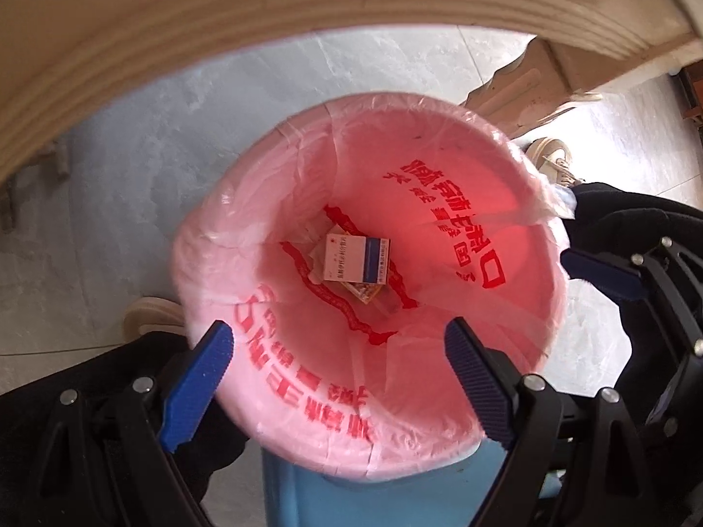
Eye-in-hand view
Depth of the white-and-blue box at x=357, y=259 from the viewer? About 15.4in.
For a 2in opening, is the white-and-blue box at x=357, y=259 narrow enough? Nope.
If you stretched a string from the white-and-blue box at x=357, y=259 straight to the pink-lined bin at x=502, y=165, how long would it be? About 9.4in.
